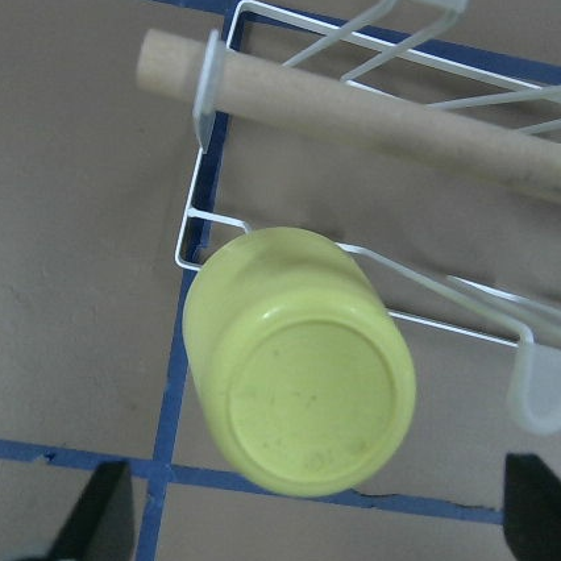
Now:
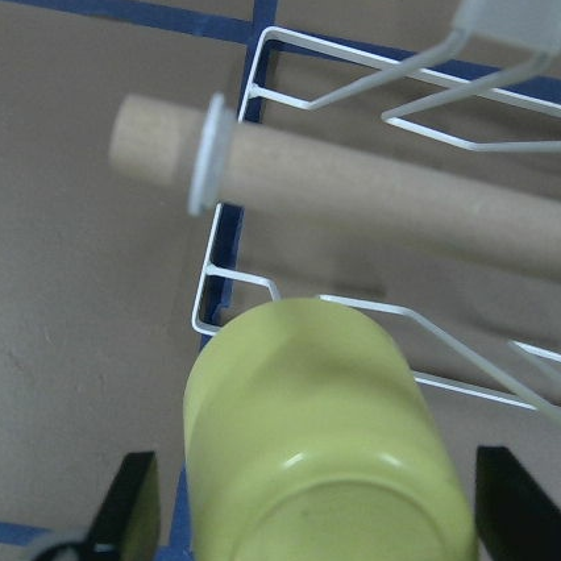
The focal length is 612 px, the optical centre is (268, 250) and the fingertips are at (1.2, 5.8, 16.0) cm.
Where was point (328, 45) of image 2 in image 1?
[295, 16]
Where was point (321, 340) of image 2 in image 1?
[290, 247]
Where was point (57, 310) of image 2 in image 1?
[54, 249]
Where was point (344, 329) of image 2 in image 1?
[308, 242]
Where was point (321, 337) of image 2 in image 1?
[291, 246]
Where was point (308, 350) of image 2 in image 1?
[280, 254]
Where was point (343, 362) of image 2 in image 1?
[305, 258]
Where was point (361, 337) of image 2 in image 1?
[320, 245]
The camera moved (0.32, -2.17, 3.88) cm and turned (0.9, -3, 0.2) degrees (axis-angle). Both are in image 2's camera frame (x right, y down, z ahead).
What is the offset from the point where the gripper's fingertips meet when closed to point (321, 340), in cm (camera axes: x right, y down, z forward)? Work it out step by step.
In image 1: (290, 247)
Lens distortion: small
With the camera's turn undone = (290, 247) rotated by (-0.9, 3, -0.2) degrees = (322, 256)
Disparity in y = 256 − 340 = -84 px
Pixels from centre = 256 − 250 = 6 px
Depth = (focal length × move down − pixels from centre × move ahead) / disparity = (612 × (-2.17) − 6 × 3.88) / (-84) = (-1328.04 − 23.28) / (-84) = -1351.32 / (-84) = 16.1 cm
Right of the camera = (x − centre x) × depth / focal length = (321 − 268) × 16.1 / 612 = 1.4 cm
Down from the camera = (y − centre y) × depth / focal length = (340 − 250) × 16.1 / 612 = 2.4 cm
From the fingertips = (right, down, depth) − fingertips = (1.4, 2.4, 16.1) − (1.2, 5.8, 16.0) = (0.2, -3.4, 0.1) cm
Between the fingers? no
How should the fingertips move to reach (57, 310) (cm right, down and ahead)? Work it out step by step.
In image 1: (54, 249)
Lens distortion: small
With the camera's turn undone = (54, 249) rotated by (-0.9, 3, -0.2) degrees = (89, 259)
Disparity in y = 259 − 310 = -51 px
Pixels from centre = 259 − 250 = 9 px
Depth = (focal length × move down − pixels from centre × move ahead) / disparity = (612 × (-2.17) − 9 × 3.88) / (-51) = (-1328.04 − 34.92) / (-51) = -1362.96 / (-51) = 26.7 cm
Right of the camera = (x − centre x) × depth / focal length = (57 − 268) × 26.7 / 612 = -9.2 cm
Down from the camera = (y − centre y) × depth / focal length = (310 − 250) × 26.7 / 612 = 2.6 cm
From the fingertips = (right, down, depth) − fingertips = (-9.2, 2.6, 26.7) − (1.2, 5.8, 16.0) = (-10.4, -3.2, 10.7) cm
Between the fingers? no
